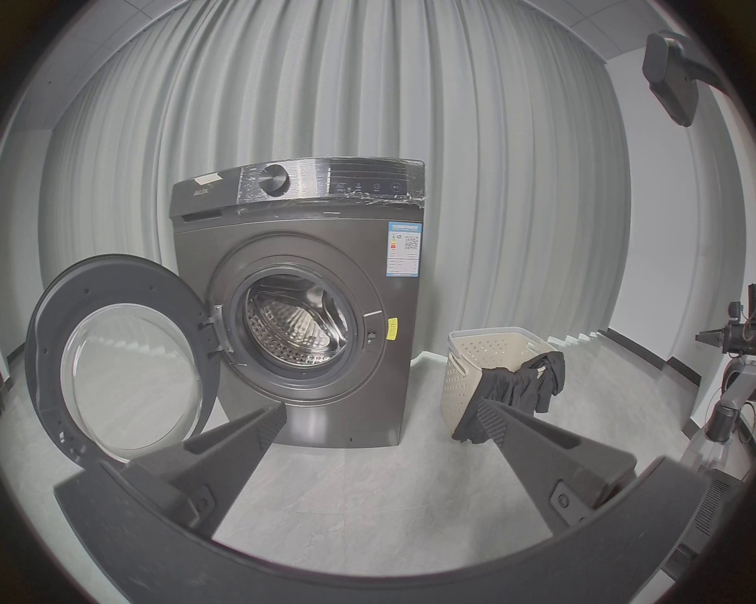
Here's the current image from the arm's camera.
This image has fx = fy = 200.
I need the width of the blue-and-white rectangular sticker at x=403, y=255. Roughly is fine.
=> 67 mm
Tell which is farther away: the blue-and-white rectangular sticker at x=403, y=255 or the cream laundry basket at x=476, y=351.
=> the cream laundry basket
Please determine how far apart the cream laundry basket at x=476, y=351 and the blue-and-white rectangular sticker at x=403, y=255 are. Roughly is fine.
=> 592 mm
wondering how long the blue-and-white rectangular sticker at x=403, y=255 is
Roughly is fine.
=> 110 mm
